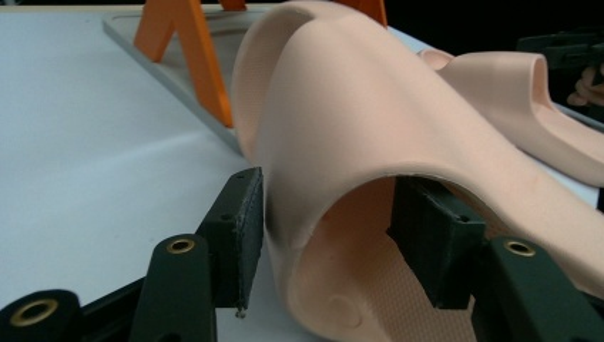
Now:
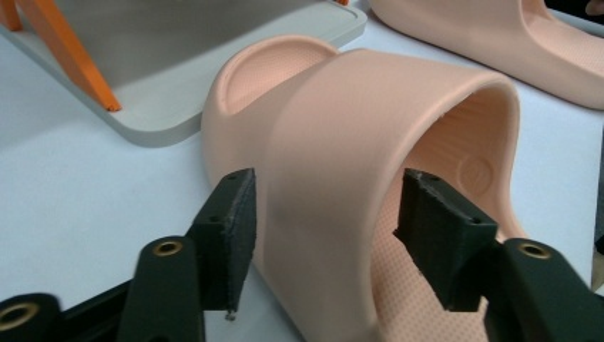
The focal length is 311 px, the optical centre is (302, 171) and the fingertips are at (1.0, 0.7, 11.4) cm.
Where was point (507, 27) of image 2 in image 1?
[519, 111]
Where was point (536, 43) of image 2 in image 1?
[545, 128]
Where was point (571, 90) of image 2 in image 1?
[576, 169]
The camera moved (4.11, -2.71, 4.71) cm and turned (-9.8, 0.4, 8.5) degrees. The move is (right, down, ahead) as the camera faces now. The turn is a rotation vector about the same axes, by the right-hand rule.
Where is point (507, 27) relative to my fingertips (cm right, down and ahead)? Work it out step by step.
Same point in image 1: (519, 111)
Lens distortion: small
Without the rotation = (519, 111) rotated by (9.8, -0.4, -8.5) degrees = (513, 20)
Disparity in y = 20 - 27 = -7 px, too small to triangulate
Depth by eye ≈ 25.2 cm
Right of the camera ≈ 16.9 cm
Down from the camera ≈ -11.8 cm
From the fingertips = (right, down, depth) - fingertips = (16.9, -11.8, 25.2) - (1.0, 0.7, 11.4) = (15.9, -12.5, 13.8) cm
Would the fingertips close on that exact spot? no
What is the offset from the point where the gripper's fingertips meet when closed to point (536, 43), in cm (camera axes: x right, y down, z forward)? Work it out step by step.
Same point in image 1: (545, 128)
Lens distortion: small
Without the rotation = (545, 128) rotated by (9.8, -0.4, -8.5) degrees = (540, 35)
Disparity in y = 35 - 43 = -8 px, too small to triangulate
Depth by eye ≈ 25.0 cm
Right of the camera ≈ 19.1 cm
Down from the camera ≈ -10.4 cm
From the fingertips = (right, down, depth) - fingertips = (19.1, -10.4, 25.0) - (1.0, 0.7, 11.4) = (18.1, -11.1, 13.6) cm
Would the fingertips close on that exact spot? no
